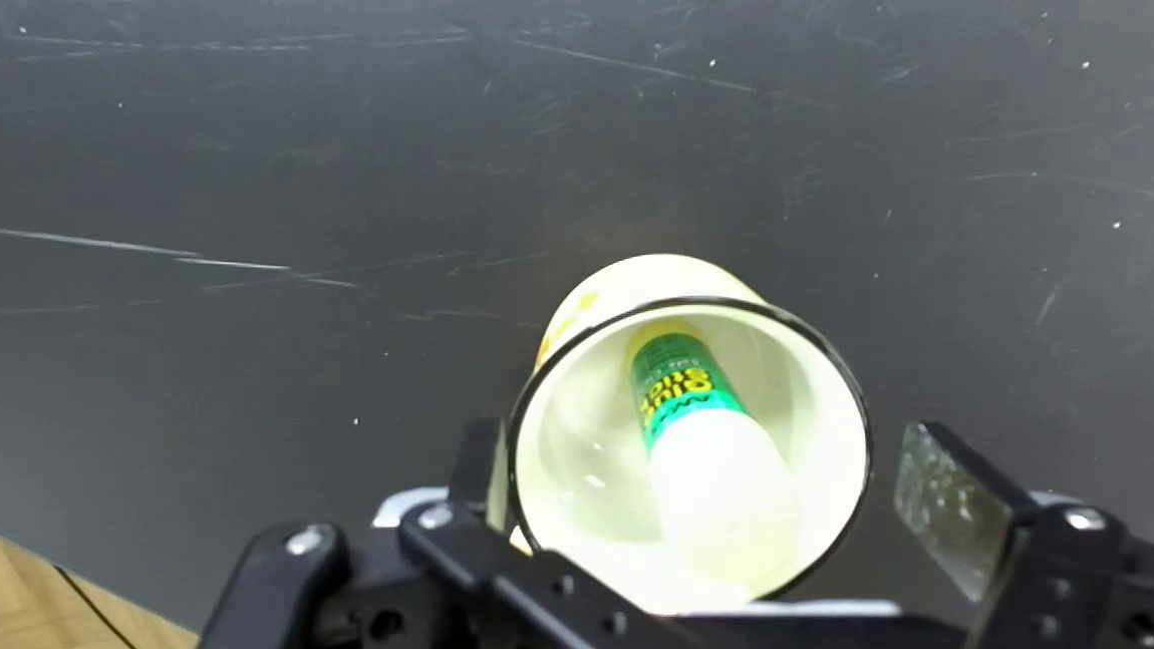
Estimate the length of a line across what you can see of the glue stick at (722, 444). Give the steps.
Actual size ≈ 3.0 cm
Edges: (647, 466), (767, 432)
Size in the image = √((767 − 647)² + (466 − 432)²) = 125 px
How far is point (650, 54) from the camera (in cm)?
24.1
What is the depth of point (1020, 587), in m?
0.09
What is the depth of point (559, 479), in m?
0.21
